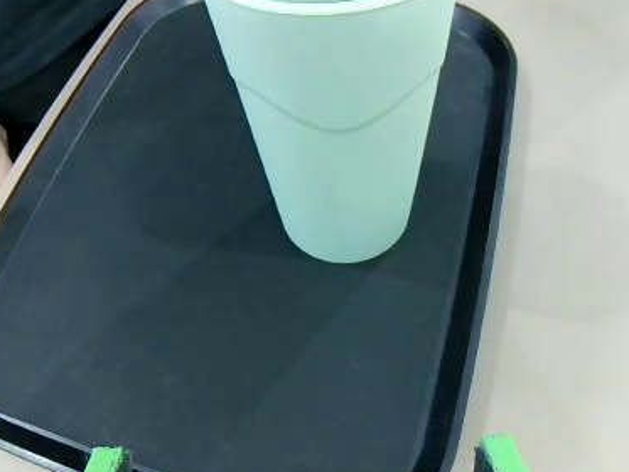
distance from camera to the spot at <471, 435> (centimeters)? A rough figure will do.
25cm, roughly.

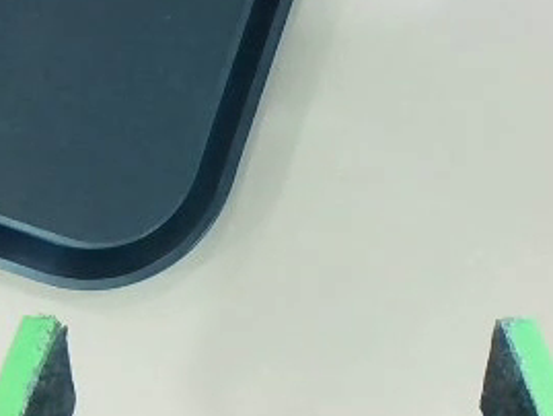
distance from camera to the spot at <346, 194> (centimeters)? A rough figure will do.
31cm, roughly.

